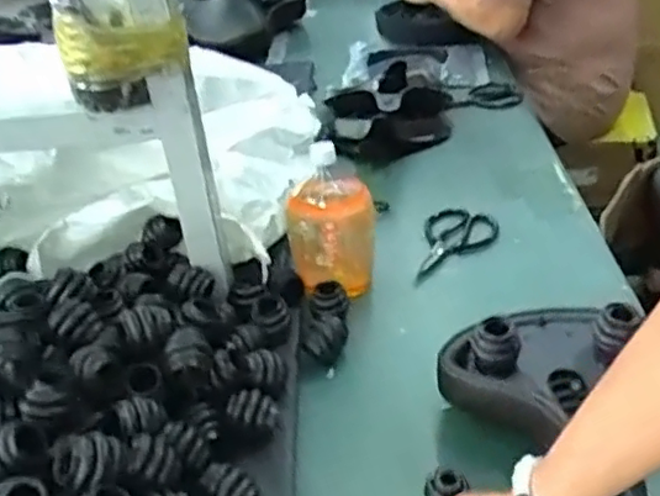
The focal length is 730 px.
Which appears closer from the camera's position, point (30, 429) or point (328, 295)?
point (30, 429)

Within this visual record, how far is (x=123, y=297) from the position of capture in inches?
32.15

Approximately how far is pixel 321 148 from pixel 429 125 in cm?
50.7

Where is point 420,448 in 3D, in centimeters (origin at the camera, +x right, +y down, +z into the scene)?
(10.4, 23.2, 84.8)

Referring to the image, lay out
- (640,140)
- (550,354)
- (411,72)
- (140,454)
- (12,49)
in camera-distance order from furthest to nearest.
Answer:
(640,140) > (411,72) > (12,49) > (550,354) > (140,454)

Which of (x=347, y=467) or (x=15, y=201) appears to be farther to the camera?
(x=15, y=201)

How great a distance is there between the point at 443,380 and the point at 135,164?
0.463 metres

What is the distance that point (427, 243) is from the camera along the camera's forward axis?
3.374 feet

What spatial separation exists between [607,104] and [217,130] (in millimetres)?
950

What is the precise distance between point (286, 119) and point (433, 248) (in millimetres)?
490

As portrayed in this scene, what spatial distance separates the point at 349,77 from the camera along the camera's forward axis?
1598 mm

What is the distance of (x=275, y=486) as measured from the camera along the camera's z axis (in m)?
0.737

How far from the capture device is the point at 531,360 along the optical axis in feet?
2.491

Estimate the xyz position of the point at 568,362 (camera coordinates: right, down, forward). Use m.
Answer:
(0.245, 0.117, 0.754)

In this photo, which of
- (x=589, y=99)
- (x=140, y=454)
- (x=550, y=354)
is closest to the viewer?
(x=140, y=454)

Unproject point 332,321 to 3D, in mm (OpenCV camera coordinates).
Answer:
(3, 87, 867)

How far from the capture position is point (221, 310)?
0.839 metres

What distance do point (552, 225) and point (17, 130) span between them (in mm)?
711

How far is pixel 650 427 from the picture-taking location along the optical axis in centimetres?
43.7

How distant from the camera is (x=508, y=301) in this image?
0.956m

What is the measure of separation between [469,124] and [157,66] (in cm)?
80.0

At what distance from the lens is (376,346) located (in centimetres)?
88.3

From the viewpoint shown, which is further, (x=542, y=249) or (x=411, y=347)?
(x=542, y=249)
